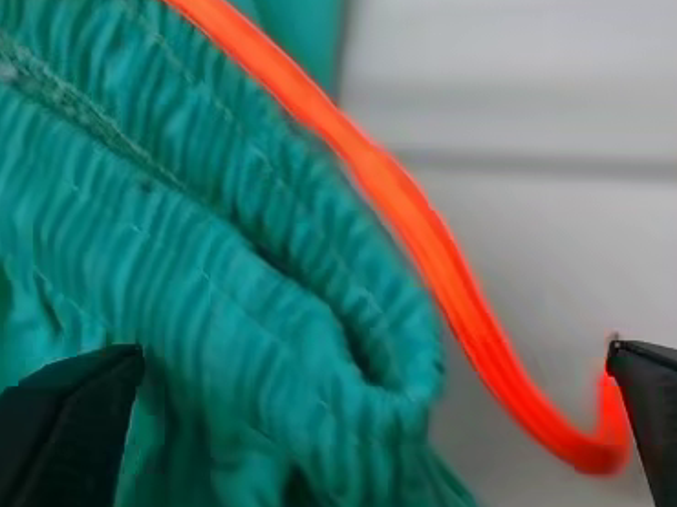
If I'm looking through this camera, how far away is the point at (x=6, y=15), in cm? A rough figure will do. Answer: 10
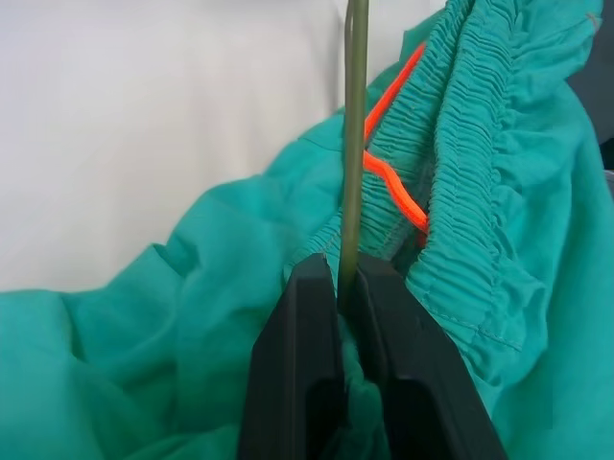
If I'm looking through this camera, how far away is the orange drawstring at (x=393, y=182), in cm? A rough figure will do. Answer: 11
